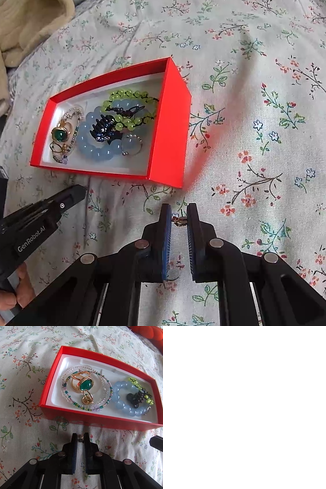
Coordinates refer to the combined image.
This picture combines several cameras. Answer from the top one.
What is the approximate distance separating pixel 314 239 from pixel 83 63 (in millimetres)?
443

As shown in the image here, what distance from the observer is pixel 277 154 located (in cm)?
12.8

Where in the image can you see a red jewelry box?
(173, 119)

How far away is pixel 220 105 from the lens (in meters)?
0.159

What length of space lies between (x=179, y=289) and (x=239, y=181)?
0.348ft

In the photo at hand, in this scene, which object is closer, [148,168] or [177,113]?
[148,168]

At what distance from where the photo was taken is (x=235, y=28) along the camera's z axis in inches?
6.75

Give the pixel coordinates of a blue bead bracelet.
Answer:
(98, 150)

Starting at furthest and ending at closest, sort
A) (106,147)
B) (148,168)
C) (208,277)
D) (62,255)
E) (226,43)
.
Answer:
(62,255) > (226,43) > (106,147) > (148,168) > (208,277)

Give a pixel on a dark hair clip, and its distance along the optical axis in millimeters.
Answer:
(104, 128), 137 millimeters

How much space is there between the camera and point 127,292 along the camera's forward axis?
5.1 centimetres

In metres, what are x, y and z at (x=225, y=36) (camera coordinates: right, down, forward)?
(0.075, -0.162, 0.174)

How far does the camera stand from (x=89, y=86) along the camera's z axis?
16.9 centimetres

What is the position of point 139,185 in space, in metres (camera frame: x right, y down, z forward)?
(-0.023, 0.022, 0.171)

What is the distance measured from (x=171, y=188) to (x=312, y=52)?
0.234 meters

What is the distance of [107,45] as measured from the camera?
0.297 m

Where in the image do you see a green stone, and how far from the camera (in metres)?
[59, 135], 0.179 metres

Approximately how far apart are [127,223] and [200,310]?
107 millimetres

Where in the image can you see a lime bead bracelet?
(126, 96)

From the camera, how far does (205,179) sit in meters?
0.144

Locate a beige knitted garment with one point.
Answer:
[12, 20]

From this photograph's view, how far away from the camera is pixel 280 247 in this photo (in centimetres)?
11.0

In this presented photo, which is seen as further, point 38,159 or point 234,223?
point 38,159
